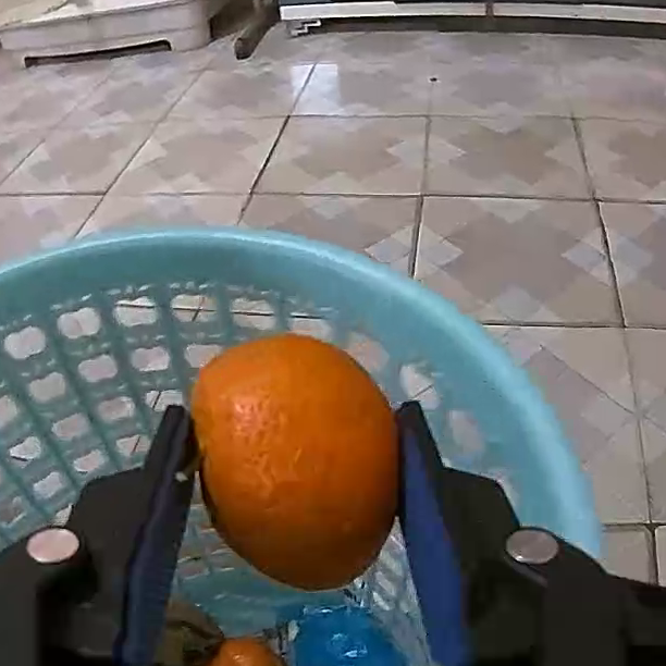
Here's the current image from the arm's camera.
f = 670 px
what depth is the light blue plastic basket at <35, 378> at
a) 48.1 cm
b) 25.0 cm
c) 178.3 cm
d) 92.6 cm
b) 25.0 cm
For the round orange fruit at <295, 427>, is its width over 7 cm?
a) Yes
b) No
b) No
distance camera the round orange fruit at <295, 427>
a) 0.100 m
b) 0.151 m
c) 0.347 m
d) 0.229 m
a) 0.100 m
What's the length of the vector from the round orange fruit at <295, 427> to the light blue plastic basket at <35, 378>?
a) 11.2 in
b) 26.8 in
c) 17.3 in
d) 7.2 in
d) 7.2 in
